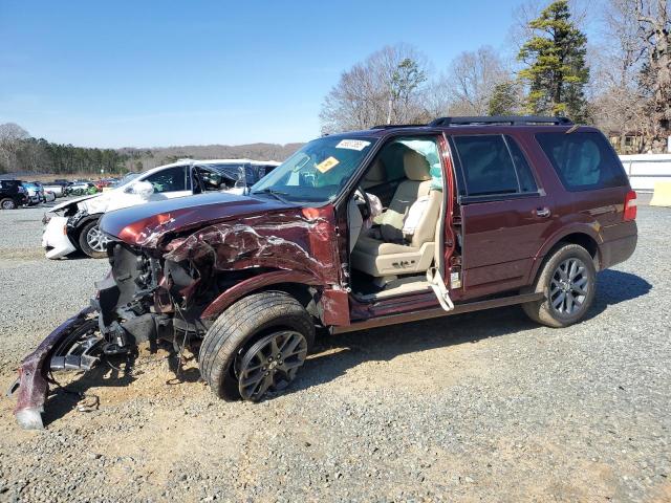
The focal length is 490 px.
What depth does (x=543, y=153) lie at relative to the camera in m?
4.86

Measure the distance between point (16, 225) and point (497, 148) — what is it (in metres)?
16.3

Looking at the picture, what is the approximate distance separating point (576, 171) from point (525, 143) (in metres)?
0.68

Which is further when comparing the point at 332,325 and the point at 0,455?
the point at 332,325

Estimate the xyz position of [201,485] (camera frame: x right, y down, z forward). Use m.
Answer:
(-0.76, 1.33, 2.80)

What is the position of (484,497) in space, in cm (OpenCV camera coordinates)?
(81, 134, 269)

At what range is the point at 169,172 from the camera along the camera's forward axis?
33.7 ft

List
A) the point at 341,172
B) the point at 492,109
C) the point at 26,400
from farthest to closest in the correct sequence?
the point at 492,109
the point at 341,172
the point at 26,400

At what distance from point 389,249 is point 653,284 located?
444 cm

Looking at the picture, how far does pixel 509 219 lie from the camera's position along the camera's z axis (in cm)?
448

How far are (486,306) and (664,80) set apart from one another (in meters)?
37.7

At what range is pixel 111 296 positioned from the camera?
3.86 m

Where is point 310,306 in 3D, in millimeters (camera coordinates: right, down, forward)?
(-197, 440, 3953)

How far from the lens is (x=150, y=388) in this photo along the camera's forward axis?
12.8 ft

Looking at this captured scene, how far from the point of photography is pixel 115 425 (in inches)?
134

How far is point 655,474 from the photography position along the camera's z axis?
283 cm

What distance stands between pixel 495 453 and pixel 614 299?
155 inches

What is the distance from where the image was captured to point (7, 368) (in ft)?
14.0

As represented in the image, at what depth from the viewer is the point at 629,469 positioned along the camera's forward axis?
9.43 feet

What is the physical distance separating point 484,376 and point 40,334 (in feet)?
14.4

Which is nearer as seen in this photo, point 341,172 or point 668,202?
point 341,172

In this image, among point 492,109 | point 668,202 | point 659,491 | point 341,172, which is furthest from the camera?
point 492,109

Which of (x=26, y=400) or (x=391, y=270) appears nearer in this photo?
(x=26, y=400)
